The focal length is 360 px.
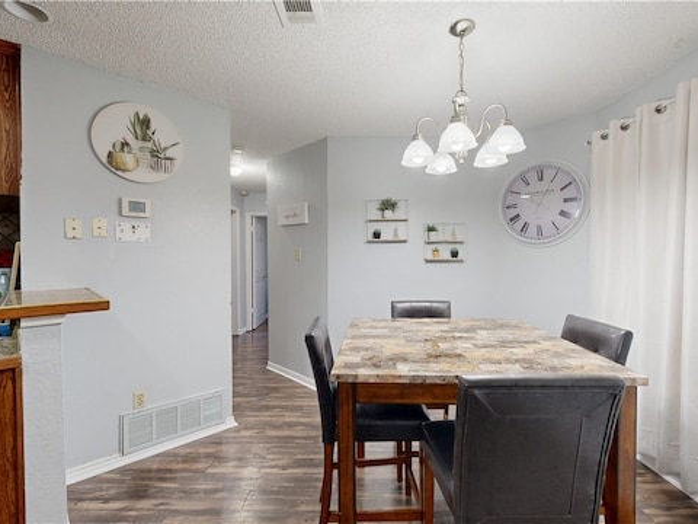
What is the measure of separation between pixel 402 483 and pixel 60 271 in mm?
2206

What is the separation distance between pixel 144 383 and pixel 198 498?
834 mm

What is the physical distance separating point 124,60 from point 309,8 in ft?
3.94

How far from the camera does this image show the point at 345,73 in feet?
7.12

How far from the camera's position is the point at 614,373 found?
1164 mm

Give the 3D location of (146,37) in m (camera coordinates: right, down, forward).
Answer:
(-1.02, -1.13, 1.86)

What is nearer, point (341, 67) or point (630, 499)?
point (630, 499)

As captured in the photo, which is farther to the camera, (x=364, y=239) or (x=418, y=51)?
(x=364, y=239)

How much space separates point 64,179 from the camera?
6.80 feet

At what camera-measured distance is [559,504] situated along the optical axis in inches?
37.7

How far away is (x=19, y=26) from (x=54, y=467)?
1993 mm

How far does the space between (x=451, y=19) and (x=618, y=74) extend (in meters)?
1.27

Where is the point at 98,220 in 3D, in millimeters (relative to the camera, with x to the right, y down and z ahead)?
(-1461, -243, 2167)

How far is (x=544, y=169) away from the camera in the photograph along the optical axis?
2.96 m

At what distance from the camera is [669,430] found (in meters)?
1.88

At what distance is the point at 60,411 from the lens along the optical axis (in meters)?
1.32

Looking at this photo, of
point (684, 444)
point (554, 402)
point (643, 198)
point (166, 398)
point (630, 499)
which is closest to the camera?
point (554, 402)

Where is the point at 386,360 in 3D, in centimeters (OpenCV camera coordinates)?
(14, 37, 134)

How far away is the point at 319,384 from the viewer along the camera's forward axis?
1.47m

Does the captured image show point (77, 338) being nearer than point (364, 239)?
Yes

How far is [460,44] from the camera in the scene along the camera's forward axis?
178 cm

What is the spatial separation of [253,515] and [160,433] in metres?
1.00

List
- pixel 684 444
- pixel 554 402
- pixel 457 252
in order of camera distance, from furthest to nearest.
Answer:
pixel 457 252
pixel 684 444
pixel 554 402
